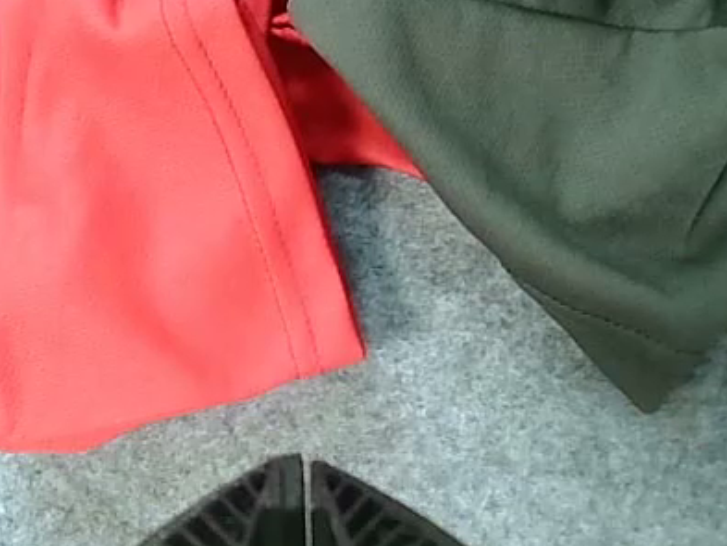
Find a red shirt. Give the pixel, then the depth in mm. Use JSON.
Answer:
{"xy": [115, 186], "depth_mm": 203}

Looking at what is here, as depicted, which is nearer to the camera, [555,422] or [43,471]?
[555,422]

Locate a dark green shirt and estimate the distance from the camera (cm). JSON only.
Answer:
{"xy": [594, 76], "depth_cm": 19.0}

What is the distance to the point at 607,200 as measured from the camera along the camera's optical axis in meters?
0.19

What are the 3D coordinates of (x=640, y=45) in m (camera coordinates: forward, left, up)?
(0.190, -0.061, 0.050)

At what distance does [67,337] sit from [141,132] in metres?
0.05

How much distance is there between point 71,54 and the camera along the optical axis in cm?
20.0

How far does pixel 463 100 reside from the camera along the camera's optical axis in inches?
7.26

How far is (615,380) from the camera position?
0.637 ft

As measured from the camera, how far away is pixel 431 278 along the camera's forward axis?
220 mm

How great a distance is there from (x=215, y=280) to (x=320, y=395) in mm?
46

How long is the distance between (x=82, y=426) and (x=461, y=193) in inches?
4.18

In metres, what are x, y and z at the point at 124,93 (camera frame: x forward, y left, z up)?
(0.199, 0.056, 0.042)

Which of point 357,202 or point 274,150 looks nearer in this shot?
point 274,150

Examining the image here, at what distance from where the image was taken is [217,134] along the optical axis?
7.92 inches

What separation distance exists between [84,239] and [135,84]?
39 millimetres

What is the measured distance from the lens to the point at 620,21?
0.629 ft

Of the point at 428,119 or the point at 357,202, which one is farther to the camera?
the point at 357,202

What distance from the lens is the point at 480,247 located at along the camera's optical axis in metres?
0.22
